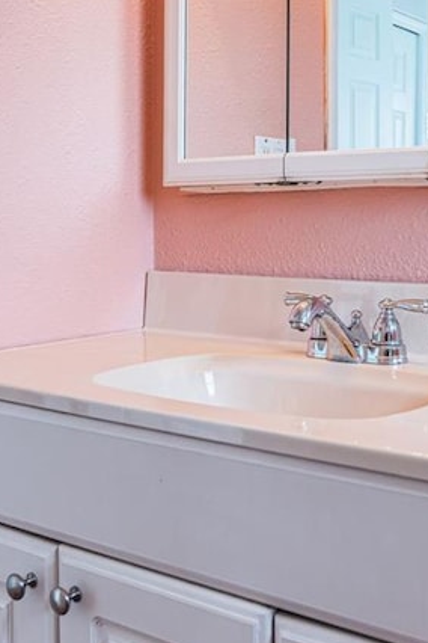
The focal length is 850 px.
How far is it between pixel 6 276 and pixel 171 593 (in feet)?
2.00

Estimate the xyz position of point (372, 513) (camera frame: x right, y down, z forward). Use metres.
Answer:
(0.14, 0.17, 0.77)

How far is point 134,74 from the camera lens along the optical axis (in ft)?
4.98

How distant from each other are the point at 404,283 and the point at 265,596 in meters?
0.54

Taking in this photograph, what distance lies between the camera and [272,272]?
1402mm

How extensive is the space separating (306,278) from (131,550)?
543 mm

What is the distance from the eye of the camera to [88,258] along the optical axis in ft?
4.83

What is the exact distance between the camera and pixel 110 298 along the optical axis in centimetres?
152

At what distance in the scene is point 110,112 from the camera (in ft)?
4.87

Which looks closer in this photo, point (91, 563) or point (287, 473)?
point (287, 473)

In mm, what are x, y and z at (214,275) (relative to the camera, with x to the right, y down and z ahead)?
(3, -82, 1474)

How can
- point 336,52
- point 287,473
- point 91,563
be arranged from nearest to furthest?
point 287,473 → point 91,563 → point 336,52

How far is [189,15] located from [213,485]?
0.91m

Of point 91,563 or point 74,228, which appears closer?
point 91,563

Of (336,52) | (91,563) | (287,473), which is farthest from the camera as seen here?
(336,52)

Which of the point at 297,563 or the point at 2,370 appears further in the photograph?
the point at 2,370

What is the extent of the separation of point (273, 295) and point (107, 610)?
0.56 metres

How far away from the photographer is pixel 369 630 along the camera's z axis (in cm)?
79

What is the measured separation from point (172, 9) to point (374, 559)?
3.46ft

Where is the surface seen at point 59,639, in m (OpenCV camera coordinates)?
(-0.17, 0.36, 1.06)

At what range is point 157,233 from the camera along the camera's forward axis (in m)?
1.58

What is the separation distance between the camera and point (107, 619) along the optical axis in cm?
101

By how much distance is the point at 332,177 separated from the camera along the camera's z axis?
4.16 ft
